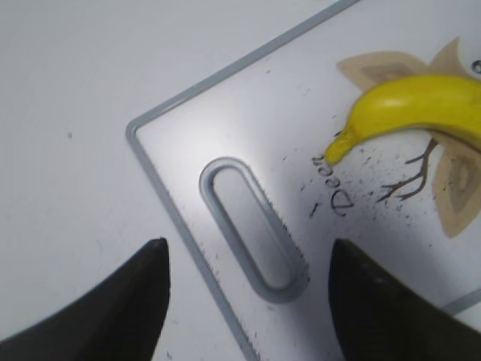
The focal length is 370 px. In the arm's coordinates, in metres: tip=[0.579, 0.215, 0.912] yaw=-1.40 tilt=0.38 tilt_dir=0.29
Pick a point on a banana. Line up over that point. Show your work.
Banana: pixel (441, 103)
Spot straight below the gripper: (255, 219)
Offset right in the picture ~ 0.108 m
Offset up in the picture ~ 0.075 m
Picture right, in the arm's axes = (cos(yaw), sin(yaw)) = (cos(-1.40), sin(-1.40)) = (0.170, -0.985)
Picture up, in the arm's axes = (-sin(yaw), cos(yaw)) = (0.985, 0.170)
Move = offset right * picture right + offset up * picture up = 0.108 * (0.170, -0.985) + 0.075 * (0.985, 0.170) = (0.092, -0.094) m
Target = tip + move = (0.579, 0.215) + (0.092, -0.094) = (0.671, 0.121) m
Distance to move = sqrt(0.092**2 + (-0.094)**2) = 0.132 m
Lined up to begin with (within 0.02 m)? 0.132 >= 0.02, so no
